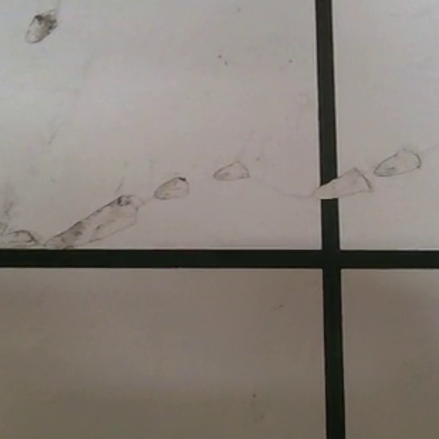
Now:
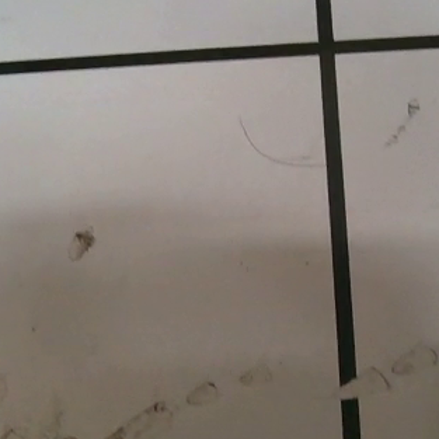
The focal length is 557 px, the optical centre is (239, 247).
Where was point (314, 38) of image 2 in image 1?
out of view
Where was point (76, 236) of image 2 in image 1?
[36, 18]
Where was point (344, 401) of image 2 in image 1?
[324, 201]
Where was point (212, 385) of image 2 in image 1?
[183, 179]
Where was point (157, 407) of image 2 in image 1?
[121, 201]
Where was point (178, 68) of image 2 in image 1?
out of view
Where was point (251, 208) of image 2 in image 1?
[232, 1]
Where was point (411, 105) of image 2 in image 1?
out of view
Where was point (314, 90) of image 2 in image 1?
out of view
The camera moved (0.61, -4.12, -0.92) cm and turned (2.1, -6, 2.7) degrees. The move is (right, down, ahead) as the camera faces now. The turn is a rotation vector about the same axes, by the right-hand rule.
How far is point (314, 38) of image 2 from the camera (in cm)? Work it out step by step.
Same point in image 1: out of view, so can't triangulate
Depth by eye ≈ 14.3 cm
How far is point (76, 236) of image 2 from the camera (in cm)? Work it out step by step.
Same point in image 1: (36, 18)
Lens distortion: small
With the camera's turn undone = (36, 18) rotated by (-2.1, 6, -2.7) degrees = (93, 56)
Shift in y = 56 - 236 = -180 px
Pixels from centre = 56 - 247 = -191 px
Depth = (focal length · move down - pixels from centre · move ahead) / shift = (557 · (-4.12) - (-191) · (-0.92)) / (-180) = (-2294.84 - 175.72) / (-180) = -2470.56 / (-180) = 13.7 cm
